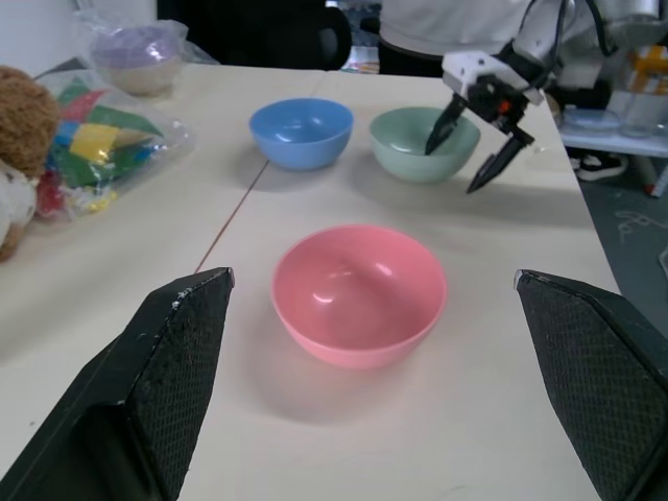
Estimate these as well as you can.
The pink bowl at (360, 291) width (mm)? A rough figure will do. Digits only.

121

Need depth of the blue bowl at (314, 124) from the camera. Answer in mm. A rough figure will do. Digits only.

519

